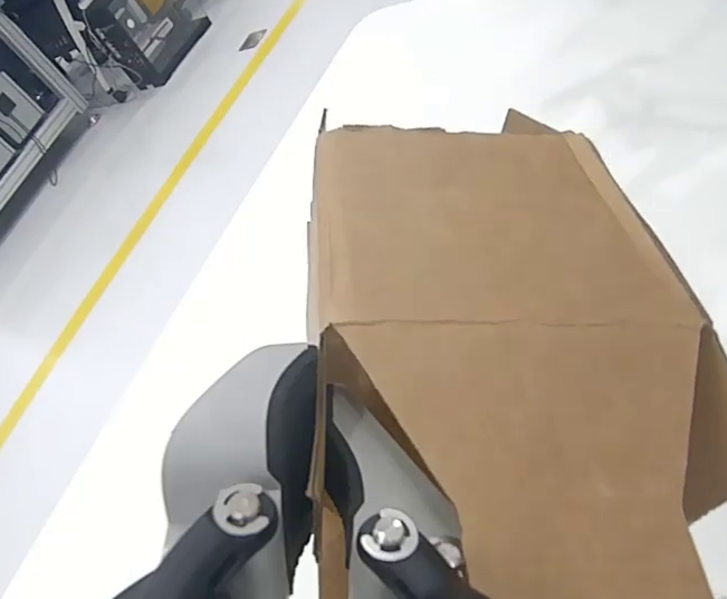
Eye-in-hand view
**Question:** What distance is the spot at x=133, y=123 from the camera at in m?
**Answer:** 2.701 meters

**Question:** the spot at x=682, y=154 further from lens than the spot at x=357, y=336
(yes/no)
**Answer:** yes

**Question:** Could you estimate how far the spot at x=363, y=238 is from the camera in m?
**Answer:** 0.147 meters

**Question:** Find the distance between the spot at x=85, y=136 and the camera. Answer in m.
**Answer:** 2.926 meters

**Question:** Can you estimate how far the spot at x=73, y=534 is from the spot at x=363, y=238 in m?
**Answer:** 0.412 meters

